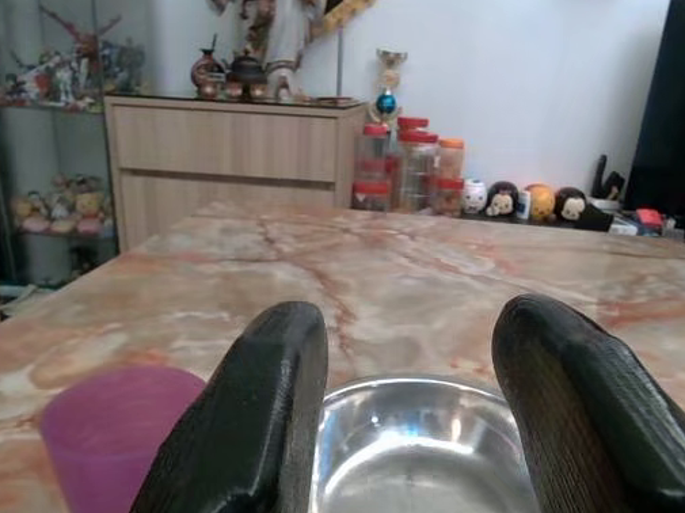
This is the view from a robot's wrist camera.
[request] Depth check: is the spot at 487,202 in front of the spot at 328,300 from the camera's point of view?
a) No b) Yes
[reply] a) No
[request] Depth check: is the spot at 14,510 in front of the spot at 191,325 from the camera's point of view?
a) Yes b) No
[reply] a) Yes
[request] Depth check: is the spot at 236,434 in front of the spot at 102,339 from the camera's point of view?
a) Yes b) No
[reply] a) Yes
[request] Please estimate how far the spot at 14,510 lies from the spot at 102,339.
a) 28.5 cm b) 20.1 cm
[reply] b) 20.1 cm
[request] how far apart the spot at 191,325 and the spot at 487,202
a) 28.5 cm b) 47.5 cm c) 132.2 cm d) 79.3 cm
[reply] c) 132.2 cm
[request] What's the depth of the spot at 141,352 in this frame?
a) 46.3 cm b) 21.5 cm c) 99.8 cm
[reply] a) 46.3 cm
